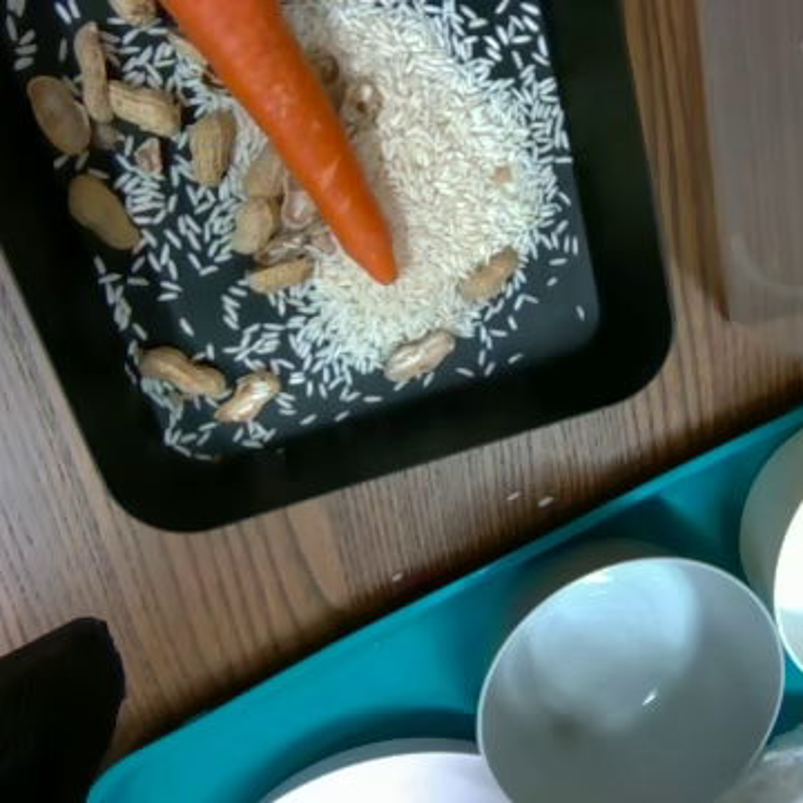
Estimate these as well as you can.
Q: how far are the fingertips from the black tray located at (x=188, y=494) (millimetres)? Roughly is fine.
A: 175 millimeters
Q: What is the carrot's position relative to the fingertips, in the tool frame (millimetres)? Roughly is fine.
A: left by 62 millimeters, up by 77 millimeters and forward by 151 millimeters
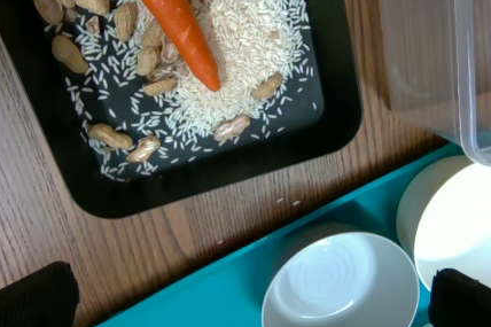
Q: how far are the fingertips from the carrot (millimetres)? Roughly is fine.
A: 164 millimeters
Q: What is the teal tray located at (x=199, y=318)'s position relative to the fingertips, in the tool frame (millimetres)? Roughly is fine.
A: left by 45 millimeters, down by 182 millimeters and forward by 140 millimeters
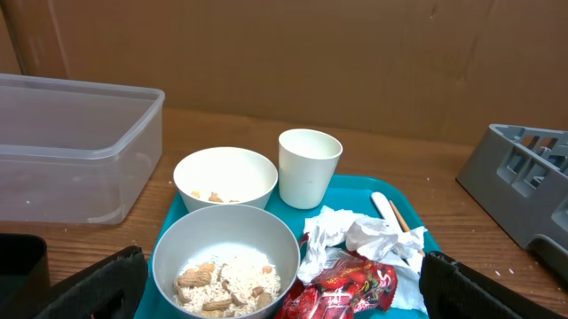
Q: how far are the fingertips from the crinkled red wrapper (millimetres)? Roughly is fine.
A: 143 millimeters
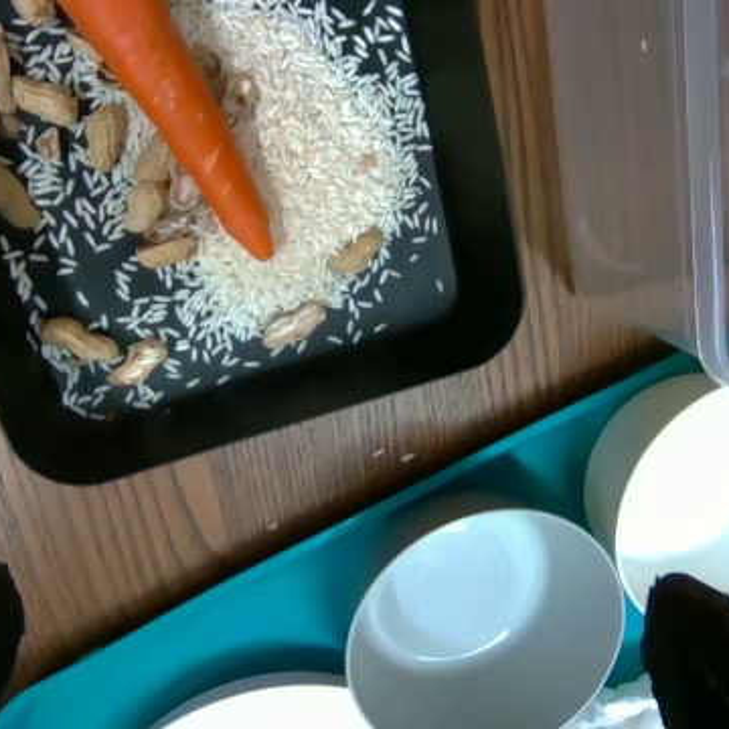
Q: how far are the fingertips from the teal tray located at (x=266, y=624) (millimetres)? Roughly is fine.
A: 222 millimeters
